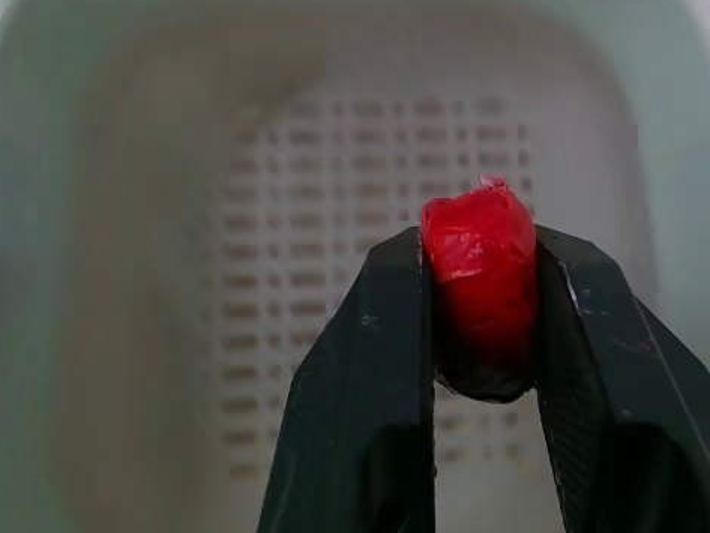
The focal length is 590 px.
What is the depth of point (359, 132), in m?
0.166
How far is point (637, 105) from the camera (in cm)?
14.2
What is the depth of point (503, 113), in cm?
16.6
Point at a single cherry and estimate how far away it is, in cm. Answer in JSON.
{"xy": [478, 287], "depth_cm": 7.6}
